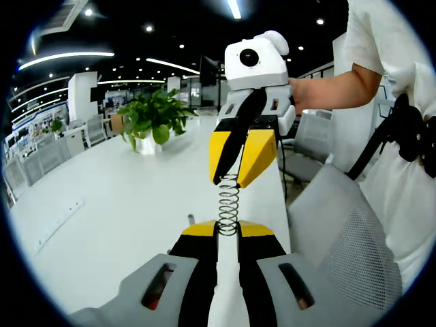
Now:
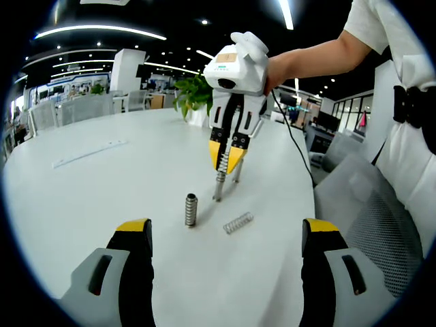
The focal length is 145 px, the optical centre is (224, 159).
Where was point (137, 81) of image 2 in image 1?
[94, 104]
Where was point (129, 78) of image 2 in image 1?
[85, 103]
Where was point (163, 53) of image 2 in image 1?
[114, 69]
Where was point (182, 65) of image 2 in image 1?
[135, 77]
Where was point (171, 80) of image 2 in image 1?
[128, 94]
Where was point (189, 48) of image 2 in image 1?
[138, 58]
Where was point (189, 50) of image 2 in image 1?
[139, 60]
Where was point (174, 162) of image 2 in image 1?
[130, 221]
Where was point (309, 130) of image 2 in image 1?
hidden
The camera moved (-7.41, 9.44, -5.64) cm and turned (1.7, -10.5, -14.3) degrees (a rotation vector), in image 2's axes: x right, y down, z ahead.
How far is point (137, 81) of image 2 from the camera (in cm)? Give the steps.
In image 1: (94, 104)
Lens distortion: too large to triangulate
Estimated depth ≈ 433.1 cm
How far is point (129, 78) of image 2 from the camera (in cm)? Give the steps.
In image 1: (85, 103)
Lens distortion: too large to triangulate
Estimated depth ≈ 399.5 cm
